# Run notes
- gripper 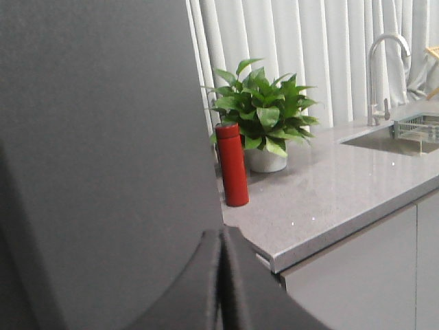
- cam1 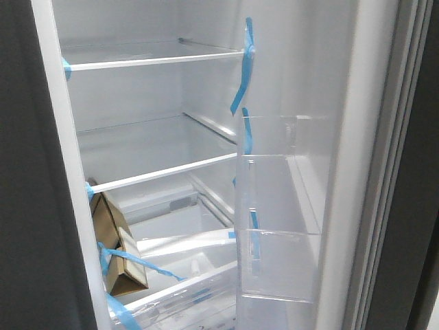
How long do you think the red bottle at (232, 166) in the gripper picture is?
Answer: 241 mm
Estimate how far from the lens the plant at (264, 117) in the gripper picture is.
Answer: 1072 mm
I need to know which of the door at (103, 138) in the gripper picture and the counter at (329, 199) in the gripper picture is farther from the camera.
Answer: The counter
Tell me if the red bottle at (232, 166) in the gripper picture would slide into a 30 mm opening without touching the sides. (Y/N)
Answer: N
